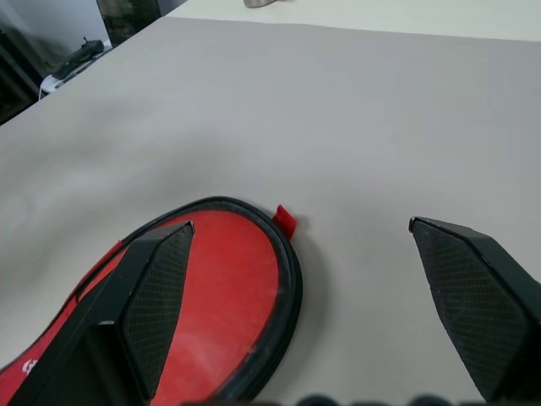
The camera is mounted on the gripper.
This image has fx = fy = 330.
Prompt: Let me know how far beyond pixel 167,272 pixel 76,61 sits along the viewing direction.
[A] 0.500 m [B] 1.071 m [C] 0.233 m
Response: B

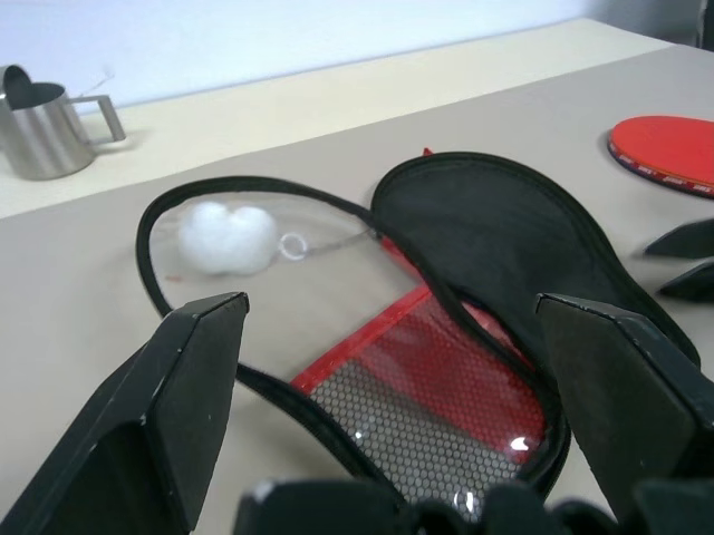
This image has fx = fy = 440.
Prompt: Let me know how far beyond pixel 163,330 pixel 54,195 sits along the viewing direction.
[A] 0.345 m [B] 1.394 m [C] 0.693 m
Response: A

